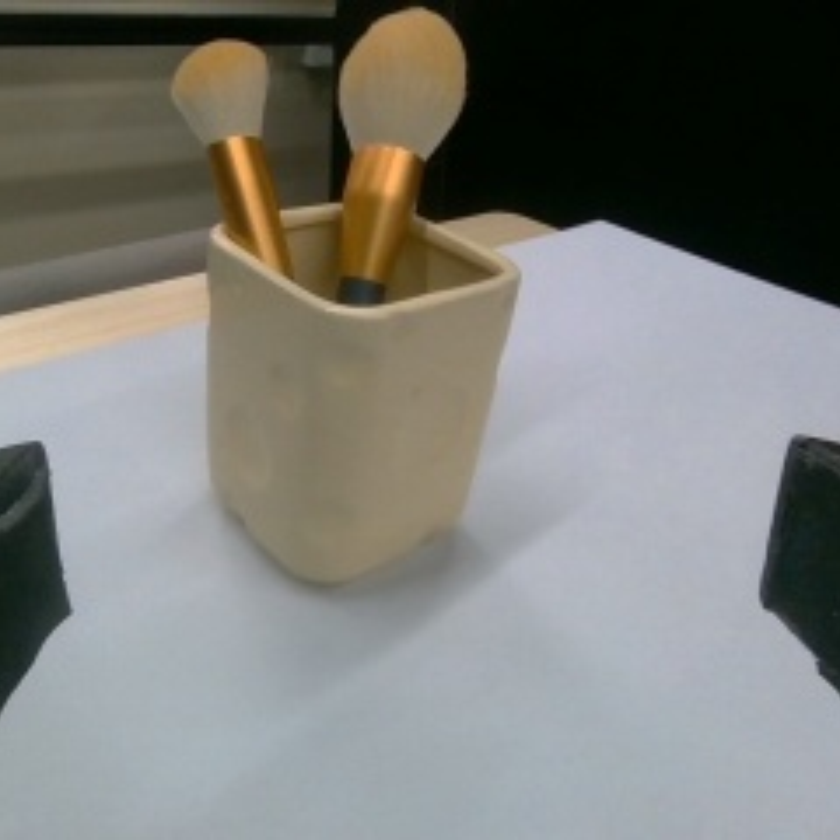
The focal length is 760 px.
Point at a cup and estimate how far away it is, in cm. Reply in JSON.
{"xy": [348, 386], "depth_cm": 21.6}
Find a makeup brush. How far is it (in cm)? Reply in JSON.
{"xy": [218, 85], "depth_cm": 22.9}
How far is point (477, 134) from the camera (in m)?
1.388
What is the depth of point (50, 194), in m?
1.459
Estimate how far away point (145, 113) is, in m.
1.518
